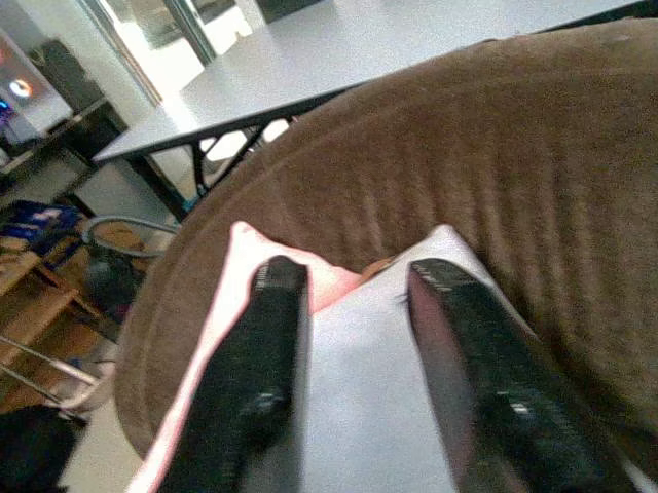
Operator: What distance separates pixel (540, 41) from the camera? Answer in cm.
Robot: I'd say 39.3cm.
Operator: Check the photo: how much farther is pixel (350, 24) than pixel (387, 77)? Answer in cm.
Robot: Something like 33.0cm.
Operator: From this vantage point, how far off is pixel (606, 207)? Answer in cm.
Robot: I'd say 33.8cm.
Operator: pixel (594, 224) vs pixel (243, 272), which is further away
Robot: I'd go with pixel (243, 272).
